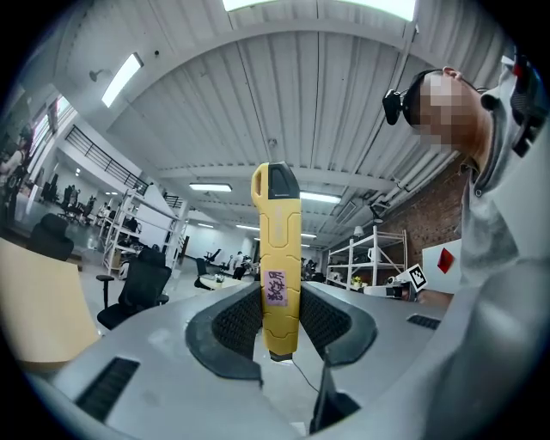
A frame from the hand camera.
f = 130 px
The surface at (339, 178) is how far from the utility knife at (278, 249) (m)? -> 2.415 m.
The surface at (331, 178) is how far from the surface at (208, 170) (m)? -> 2.531 m.
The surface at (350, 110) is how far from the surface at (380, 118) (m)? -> 0.389 m.
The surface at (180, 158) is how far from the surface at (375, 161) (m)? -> 3.880 m.
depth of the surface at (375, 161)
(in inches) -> 67.7 in.
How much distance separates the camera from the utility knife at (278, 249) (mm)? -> 81 mm.
